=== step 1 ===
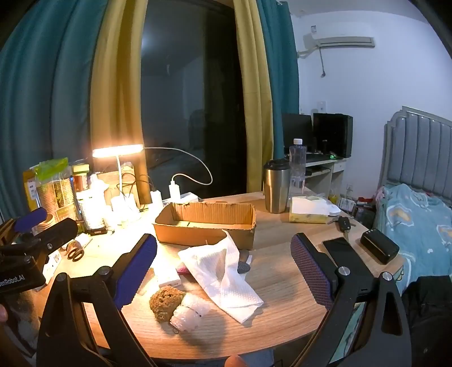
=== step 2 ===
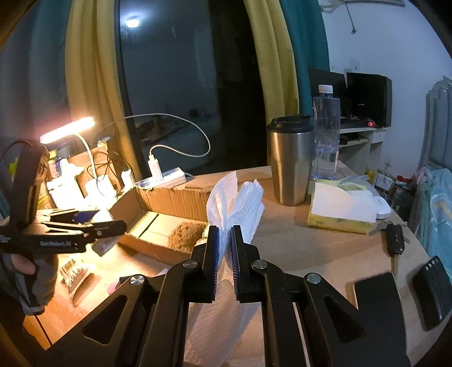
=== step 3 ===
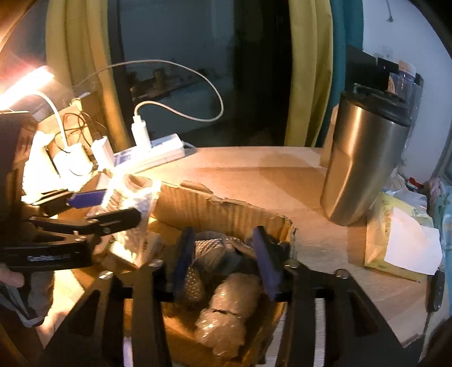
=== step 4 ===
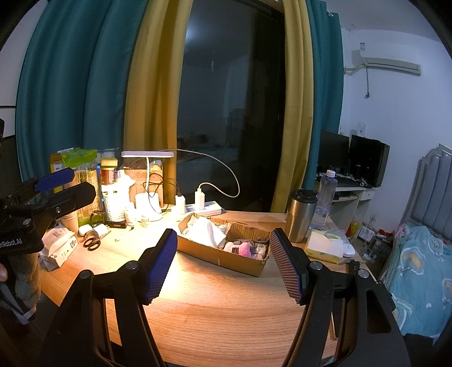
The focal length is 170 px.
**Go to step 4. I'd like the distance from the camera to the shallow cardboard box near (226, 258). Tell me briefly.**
Maybe 39.9 centimeters.

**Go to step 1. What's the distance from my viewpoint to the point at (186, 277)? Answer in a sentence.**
The depth is 32.9 centimeters.

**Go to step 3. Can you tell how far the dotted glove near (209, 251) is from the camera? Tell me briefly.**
14.3 centimeters or so.

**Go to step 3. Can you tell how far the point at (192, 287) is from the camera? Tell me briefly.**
Estimated at 12.6 centimeters.

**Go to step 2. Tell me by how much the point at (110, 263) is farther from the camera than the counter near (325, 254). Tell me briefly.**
Close to 4.3 centimeters.

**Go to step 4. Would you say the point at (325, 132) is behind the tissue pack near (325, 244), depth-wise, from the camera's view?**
Yes

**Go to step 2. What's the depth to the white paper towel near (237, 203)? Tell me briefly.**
Approximately 12.7 centimeters.

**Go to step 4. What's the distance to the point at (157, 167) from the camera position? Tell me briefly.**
About 64.4 centimeters.

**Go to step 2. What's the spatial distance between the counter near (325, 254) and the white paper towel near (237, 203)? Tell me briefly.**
~19.4 centimeters

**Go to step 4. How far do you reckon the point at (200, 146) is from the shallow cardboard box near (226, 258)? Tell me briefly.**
Close to 74.8 centimeters.

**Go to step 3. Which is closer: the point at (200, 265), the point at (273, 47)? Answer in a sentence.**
The point at (200, 265) sits closer.

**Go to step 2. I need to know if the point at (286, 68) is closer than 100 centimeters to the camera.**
Yes

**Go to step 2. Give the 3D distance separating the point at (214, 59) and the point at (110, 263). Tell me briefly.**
Best guess: 100.2 centimeters.

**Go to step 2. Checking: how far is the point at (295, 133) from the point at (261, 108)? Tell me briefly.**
Estimated: 73.4 centimeters.

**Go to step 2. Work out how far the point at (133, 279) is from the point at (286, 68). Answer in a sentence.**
That's roughly 97.2 centimeters.

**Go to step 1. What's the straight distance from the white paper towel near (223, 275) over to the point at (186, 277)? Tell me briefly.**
Looks like 8.4 centimeters.

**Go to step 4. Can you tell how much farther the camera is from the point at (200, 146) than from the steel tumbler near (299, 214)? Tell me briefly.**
Looks like 52.6 centimeters.

